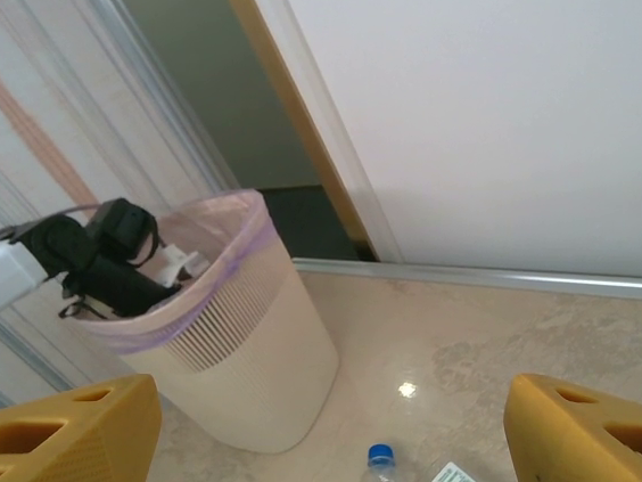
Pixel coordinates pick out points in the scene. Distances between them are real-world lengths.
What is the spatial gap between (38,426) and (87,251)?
49.2 cm

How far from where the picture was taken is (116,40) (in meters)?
0.813

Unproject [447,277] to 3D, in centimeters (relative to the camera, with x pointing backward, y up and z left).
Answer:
(-76.9, -6.3, -21.9)

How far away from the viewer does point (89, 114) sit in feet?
2.578

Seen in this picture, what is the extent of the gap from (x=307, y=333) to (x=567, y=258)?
1.421 ft

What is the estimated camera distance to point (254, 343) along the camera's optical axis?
0.545m

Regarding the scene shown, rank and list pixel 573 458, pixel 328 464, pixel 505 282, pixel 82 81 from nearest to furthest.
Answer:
1. pixel 573 458
2. pixel 328 464
3. pixel 505 282
4. pixel 82 81

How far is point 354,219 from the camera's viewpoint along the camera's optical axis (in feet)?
3.130

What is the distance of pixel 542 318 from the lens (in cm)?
61.9

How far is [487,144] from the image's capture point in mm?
660

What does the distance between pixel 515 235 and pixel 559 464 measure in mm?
729

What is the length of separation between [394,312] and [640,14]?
1.689 ft

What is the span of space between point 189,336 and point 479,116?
1.609ft

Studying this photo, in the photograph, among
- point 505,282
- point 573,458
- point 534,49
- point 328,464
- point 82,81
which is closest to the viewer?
point 573,458

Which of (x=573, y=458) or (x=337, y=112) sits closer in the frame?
(x=573, y=458)

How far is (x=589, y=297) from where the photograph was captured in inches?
24.00

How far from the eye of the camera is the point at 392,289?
0.810 m

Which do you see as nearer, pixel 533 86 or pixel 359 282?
pixel 533 86

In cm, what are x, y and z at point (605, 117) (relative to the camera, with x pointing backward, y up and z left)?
(-54.3, 15.2, -35.3)

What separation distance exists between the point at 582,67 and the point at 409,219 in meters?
0.409

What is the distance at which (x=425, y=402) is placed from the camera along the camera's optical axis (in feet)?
1.958

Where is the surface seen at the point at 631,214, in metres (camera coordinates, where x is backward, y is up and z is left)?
(-0.603, 0.036, -0.427)

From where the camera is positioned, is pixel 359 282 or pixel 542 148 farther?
pixel 359 282
